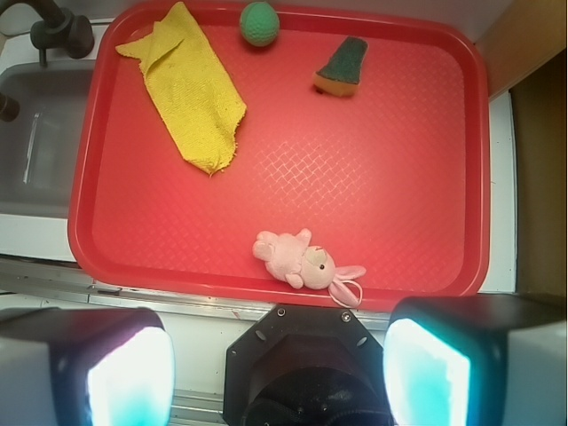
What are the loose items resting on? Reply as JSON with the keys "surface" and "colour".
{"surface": "tray", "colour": "red"}
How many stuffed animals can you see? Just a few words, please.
Just one
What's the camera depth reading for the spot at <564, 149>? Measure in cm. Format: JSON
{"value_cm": 24}
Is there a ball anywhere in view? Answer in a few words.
Yes, a green one
